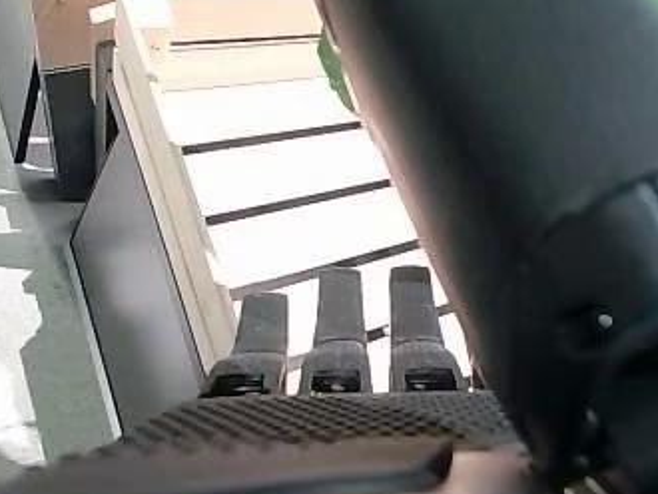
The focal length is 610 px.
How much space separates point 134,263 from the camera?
1.939 feet

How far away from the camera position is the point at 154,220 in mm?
513

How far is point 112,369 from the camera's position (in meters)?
0.775

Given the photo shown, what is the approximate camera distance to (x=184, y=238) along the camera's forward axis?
1.504ft

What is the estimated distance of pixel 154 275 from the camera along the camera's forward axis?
0.546m

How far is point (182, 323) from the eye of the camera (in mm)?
503

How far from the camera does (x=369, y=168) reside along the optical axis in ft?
2.095
